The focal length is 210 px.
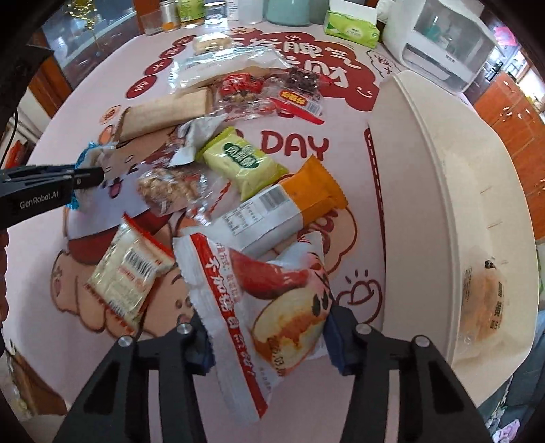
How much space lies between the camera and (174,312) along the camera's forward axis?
14.1 cm

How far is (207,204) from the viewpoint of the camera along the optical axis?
16.1 cm

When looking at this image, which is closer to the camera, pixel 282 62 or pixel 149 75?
pixel 282 62

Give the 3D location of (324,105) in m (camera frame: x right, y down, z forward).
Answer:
(0.063, -0.158, 0.215)

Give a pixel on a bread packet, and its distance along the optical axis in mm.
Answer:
(272, 300), 86 mm

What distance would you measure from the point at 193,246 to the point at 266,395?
7.5 cm

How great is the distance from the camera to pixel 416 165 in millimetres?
118

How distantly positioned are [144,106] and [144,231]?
0.168 meters

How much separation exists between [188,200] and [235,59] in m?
0.184

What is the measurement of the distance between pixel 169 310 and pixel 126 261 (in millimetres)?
51

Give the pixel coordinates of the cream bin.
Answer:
(425, 170)

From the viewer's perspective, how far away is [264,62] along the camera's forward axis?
18.2cm

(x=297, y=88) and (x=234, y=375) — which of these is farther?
(x=297, y=88)

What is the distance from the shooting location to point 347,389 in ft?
0.433

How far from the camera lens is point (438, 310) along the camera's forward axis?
83 mm

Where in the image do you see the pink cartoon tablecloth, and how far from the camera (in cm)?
(340, 112), 21.3 cm

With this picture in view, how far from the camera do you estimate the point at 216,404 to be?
0.123 metres

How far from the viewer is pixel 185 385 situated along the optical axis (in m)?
0.049

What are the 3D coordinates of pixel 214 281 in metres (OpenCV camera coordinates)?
(-0.024, 0.019, 0.081)

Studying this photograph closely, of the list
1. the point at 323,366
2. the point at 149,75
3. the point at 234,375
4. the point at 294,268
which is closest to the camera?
the point at 234,375
